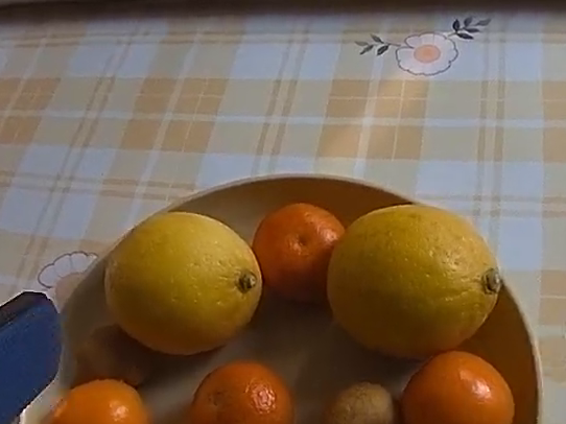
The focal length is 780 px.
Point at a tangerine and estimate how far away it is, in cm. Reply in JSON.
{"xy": [243, 406], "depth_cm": 25.6}
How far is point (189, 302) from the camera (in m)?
0.271
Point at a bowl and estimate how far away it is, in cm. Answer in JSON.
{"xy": [301, 345], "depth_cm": 30.0}
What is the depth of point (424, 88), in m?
0.380
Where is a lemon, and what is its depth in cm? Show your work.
Pixel: (185, 283)
Endpoints: (183, 212), (183, 354)
Apparent span = 354 - 212 = 142 px
True span ≈ 5.3 cm
Depth = focal length · true span / apparent span = 780 · 5.3 / 142 = 29.1 cm
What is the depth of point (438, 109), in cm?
36.9
